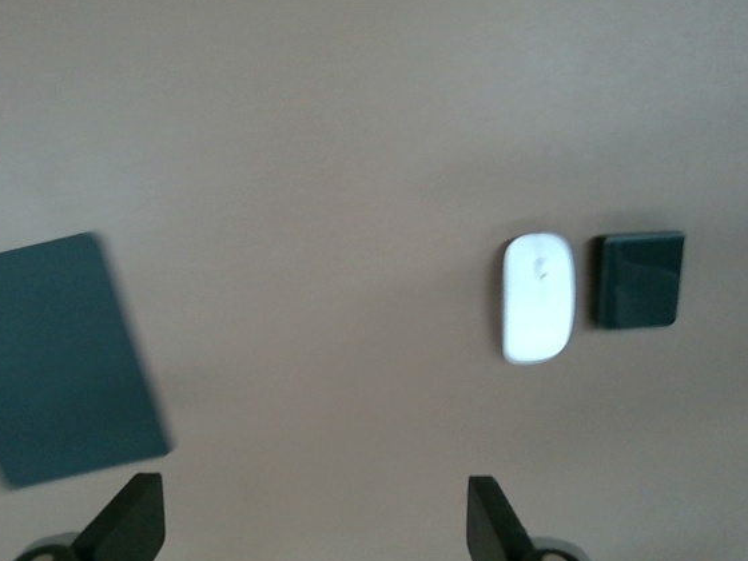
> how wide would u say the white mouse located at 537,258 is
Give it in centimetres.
6.1 cm
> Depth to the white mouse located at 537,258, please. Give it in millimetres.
425 mm
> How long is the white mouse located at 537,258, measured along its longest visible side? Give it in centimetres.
11.0 cm
